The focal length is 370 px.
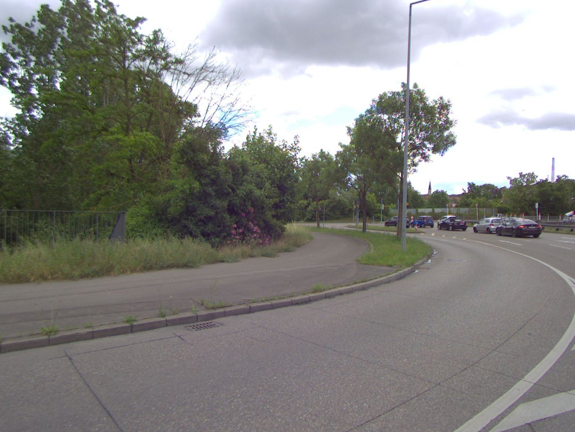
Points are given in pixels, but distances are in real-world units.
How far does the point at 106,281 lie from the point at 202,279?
1.93 m

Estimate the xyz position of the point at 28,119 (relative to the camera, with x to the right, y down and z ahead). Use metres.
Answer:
(-17.52, -6.22, 24.65)

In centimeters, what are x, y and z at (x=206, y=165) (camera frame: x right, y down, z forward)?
(-301, -180, 1377)

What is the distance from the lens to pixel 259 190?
1529 centimetres

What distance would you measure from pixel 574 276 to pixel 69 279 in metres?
12.5

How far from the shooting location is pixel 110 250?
29.3 ft

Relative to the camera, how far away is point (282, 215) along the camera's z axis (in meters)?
18.2

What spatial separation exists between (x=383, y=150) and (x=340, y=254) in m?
10.5

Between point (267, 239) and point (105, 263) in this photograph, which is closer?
point (105, 263)

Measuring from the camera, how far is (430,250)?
60.1 ft

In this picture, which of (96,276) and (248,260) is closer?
(96,276)

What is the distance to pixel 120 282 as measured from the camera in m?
7.48

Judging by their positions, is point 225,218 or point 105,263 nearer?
point 105,263

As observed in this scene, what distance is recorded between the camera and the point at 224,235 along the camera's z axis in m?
14.3

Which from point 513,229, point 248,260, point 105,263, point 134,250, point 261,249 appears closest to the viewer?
point 105,263

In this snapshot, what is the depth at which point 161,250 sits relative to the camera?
1026 centimetres

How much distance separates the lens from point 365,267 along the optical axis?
10980 mm

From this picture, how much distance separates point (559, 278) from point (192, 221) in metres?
11.3

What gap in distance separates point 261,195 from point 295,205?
3.74 metres

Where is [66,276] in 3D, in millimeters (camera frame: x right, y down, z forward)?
(-4678, 1236, 7738)

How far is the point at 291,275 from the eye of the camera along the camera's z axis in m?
9.14

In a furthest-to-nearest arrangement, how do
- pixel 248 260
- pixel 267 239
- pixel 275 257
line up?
pixel 267 239 → pixel 275 257 → pixel 248 260

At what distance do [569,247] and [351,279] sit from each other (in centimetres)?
1779
